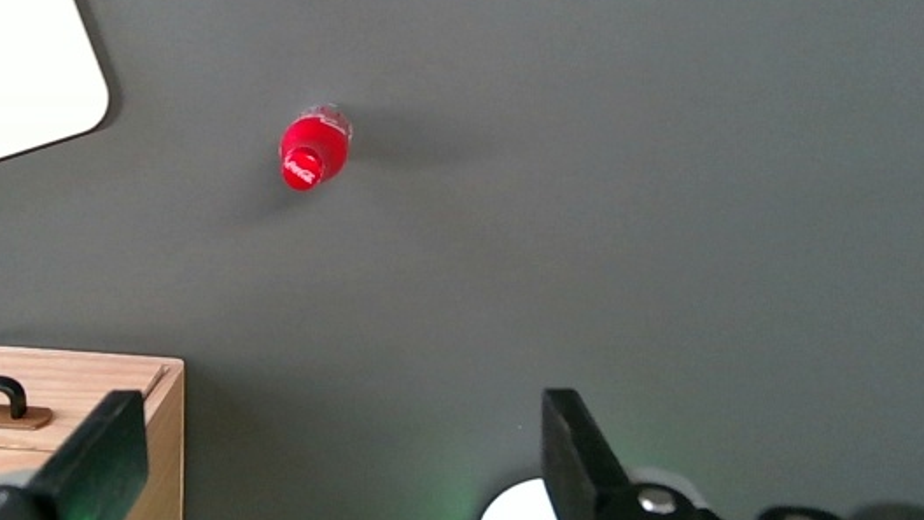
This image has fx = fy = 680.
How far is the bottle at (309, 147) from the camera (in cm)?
54.8
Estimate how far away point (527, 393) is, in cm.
66.6
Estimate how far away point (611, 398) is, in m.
0.667
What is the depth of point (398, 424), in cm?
67.5
